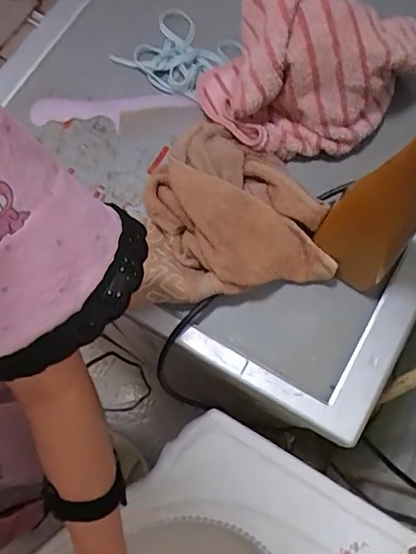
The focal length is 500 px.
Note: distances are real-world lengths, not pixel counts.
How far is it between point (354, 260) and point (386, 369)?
12.1 cm

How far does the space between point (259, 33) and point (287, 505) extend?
1.755 feet

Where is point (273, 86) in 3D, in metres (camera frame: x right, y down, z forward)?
(0.067, -0.196, 0.513)

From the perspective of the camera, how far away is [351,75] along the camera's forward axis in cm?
51.9

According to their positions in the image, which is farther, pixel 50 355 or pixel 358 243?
pixel 358 243

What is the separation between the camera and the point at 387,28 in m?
0.521

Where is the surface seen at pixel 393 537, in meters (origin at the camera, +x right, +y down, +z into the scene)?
(0.219, 0.308, 0.597)

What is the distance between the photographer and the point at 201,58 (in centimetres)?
61.5

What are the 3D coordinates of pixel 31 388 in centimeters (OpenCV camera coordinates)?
(-13.3, 8.4, 38.2)

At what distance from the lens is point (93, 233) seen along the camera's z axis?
32.6 cm

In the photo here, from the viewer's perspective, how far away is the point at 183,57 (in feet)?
2.014

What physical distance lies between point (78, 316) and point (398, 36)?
44.3 cm

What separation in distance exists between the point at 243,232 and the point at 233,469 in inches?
11.75

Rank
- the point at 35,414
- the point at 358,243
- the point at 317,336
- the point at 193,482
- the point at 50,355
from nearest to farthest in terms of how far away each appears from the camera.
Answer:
the point at 50,355
the point at 35,414
the point at 358,243
the point at 317,336
the point at 193,482

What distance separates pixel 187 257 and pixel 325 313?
6.42 inches

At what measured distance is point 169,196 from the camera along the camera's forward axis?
522mm

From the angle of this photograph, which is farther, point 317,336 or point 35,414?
point 317,336

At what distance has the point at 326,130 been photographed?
22.02 inches

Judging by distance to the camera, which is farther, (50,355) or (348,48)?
(348,48)

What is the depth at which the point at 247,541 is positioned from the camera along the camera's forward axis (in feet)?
1.974

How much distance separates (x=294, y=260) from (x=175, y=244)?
5.07 inches

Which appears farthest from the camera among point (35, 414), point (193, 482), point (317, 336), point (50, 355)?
point (193, 482)

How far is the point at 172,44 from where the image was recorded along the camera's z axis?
610 millimetres
